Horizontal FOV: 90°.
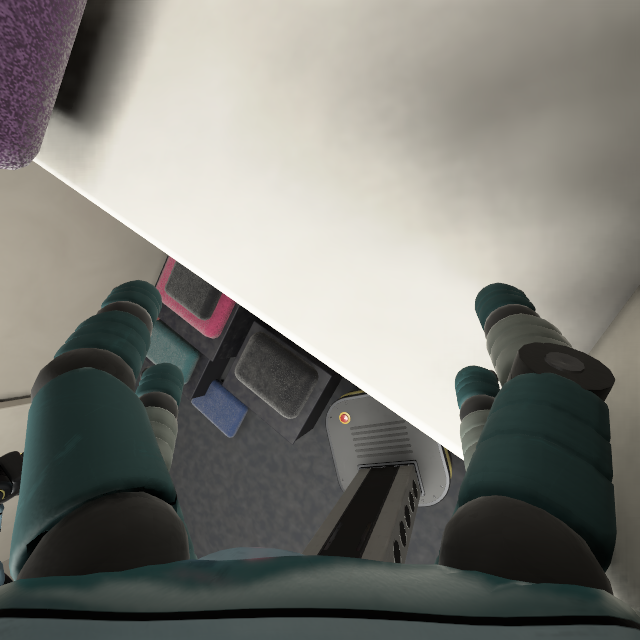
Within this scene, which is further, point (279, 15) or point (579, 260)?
point (279, 15)

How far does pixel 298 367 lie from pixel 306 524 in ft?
2.871

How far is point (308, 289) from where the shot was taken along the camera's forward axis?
0.214 metres

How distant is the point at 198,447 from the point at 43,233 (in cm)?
134.7

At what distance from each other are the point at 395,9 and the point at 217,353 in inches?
57.97

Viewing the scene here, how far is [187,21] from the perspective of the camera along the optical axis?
0.862 feet

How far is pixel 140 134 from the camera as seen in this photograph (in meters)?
0.283

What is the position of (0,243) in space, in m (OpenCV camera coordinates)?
(-1.343, -0.321, 1.338)

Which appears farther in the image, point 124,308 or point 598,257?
point 598,257

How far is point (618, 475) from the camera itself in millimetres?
88

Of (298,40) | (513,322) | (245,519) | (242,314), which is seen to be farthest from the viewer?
(245,519)

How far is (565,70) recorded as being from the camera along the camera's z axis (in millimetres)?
159

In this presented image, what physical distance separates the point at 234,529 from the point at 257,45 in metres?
2.115

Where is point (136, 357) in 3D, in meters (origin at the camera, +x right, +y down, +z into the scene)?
(-0.048, 0.010, 0.083)

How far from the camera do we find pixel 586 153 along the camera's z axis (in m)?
0.155

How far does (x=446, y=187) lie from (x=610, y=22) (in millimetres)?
99

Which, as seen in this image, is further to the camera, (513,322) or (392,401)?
(392,401)

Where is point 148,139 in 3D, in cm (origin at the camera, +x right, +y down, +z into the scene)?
(-15.0, -15.8, 27.9)

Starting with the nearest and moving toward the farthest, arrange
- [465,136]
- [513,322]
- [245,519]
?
[513,322], [465,136], [245,519]

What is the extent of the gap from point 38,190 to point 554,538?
1.881m

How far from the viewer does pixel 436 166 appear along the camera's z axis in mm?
183

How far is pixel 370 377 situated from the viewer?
196 mm

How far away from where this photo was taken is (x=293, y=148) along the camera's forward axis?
0.220 meters
